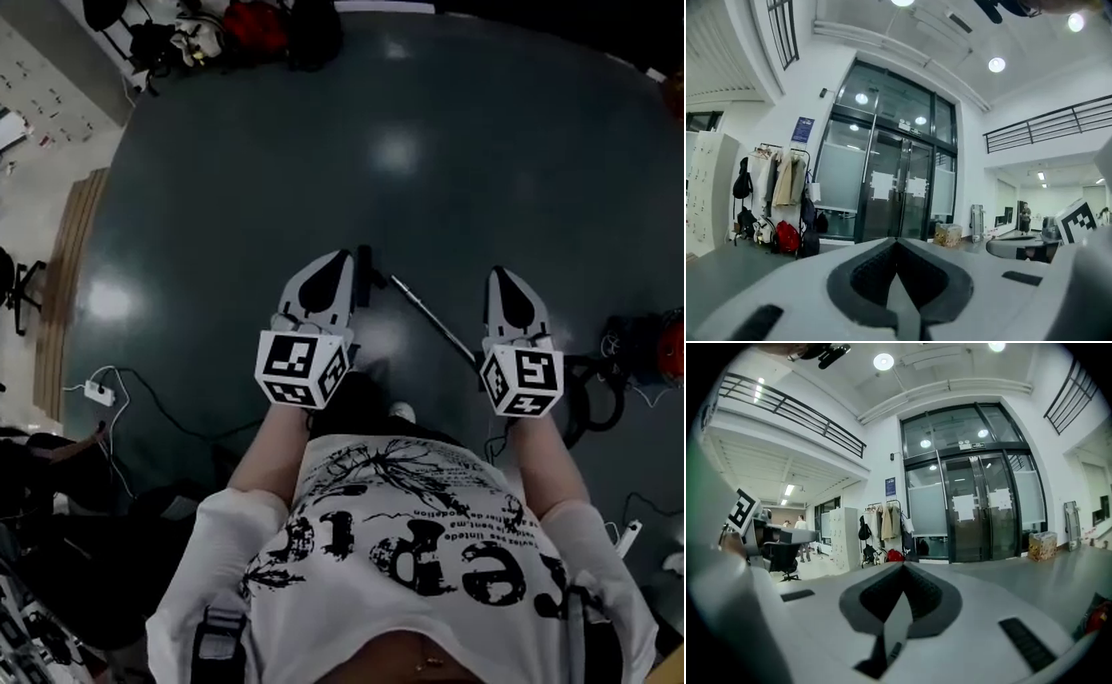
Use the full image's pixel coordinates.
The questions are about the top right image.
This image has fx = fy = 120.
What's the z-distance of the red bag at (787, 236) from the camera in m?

1.10 metres.

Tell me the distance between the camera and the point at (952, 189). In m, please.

3.52 metres.

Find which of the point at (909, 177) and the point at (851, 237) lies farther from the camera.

The point at (909, 177).

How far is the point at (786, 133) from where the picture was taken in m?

1.59 metres.

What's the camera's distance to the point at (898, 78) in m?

3.28 metres.

